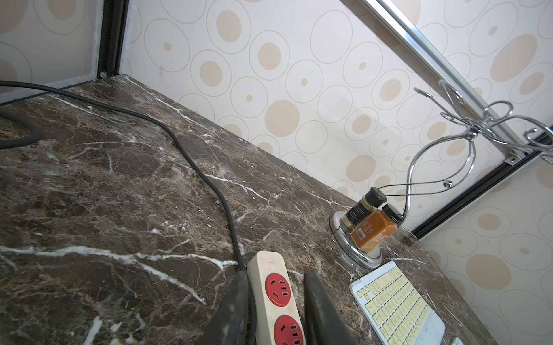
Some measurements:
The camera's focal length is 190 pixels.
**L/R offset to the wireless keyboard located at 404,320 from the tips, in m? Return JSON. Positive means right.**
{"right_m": 0.246}

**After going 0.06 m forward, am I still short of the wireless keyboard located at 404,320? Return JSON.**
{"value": true}

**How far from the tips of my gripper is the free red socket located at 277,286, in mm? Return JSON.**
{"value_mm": 167}

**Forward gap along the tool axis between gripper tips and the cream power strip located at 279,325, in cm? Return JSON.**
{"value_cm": 5.3}

